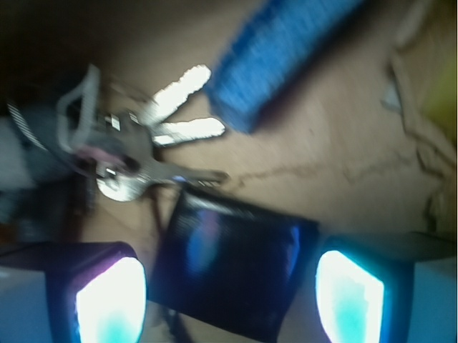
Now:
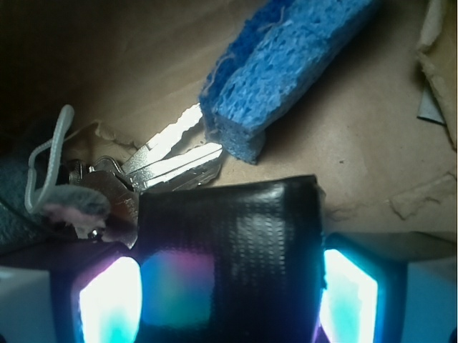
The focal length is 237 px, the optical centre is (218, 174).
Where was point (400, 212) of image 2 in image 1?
[348, 175]
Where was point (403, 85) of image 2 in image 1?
[376, 73]
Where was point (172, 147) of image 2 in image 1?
[178, 107]
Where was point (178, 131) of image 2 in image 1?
[183, 92]
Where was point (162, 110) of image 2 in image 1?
[172, 71]
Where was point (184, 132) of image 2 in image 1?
[189, 95]
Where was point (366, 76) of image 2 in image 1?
[346, 61]
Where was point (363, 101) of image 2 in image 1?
[339, 82]
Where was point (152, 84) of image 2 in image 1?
[165, 46]
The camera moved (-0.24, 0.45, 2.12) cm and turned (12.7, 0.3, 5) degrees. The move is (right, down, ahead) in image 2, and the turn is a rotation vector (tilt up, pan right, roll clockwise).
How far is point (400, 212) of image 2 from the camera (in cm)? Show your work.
Match in image 1: (348, 175)
Lens distortion: too large to triangulate
Estimated depth ≈ 6.2 cm
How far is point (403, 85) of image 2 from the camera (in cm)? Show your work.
Match in image 1: (376, 73)
Lens distortion: too large to triangulate
Estimated depth ≈ 6.8 cm
